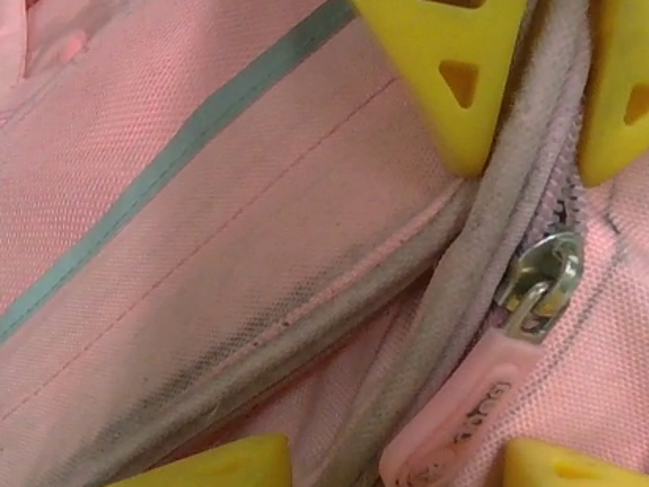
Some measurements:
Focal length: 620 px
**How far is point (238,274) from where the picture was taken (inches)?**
~4.7 inches.

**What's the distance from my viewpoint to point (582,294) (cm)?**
~8.6 centimetres.

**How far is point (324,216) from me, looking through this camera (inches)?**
~4.3 inches.

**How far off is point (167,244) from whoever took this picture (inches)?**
~5.7 inches.

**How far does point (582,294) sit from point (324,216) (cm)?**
~4.6 centimetres.

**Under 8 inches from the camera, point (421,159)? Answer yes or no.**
Yes.

